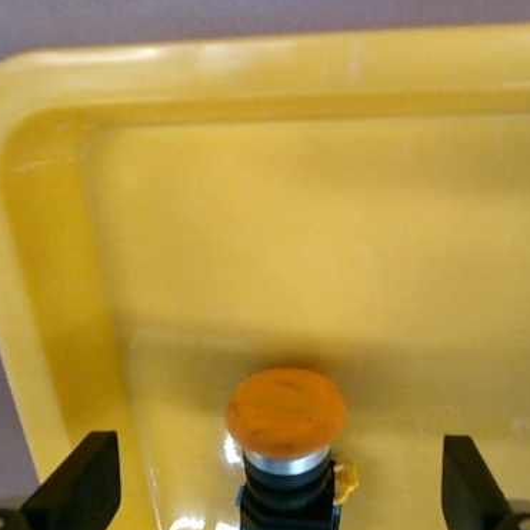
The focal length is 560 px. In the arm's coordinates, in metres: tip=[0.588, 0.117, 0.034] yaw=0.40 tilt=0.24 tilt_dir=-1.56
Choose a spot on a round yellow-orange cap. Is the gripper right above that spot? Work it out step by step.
Round yellow-orange cap: at (286, 453)
Spot straight below the gripper: (290, 434)
Error right in the picture: about -0.001 m
Error up in the picture: about -0.004 m
Picture right, in the arm's axes = (cos(yaw), sin(yaw)) = (cos(0.40), sin(0.40)) = (0.921, 0.389)
Picture up, in the arm's axes = (-sin(yaw), cos(yaw)) = (-0.389, 0.921)
Move = error right * picture right + error up * picture up = -0.001 * (0.921, 0.389) + (-0.004) * (-0.389, 0.921) = (0.001, -0.004) m
New position = tip + move = (0.588, 0.117) + (0.001, -0.004) = (0.589, 0.113) m
Length of the move = sqrt(0.001^2 + (-0.004)^2) = 0.004 m
Lined up (within 0.02 m)? 0.004 < 0.02, so yes
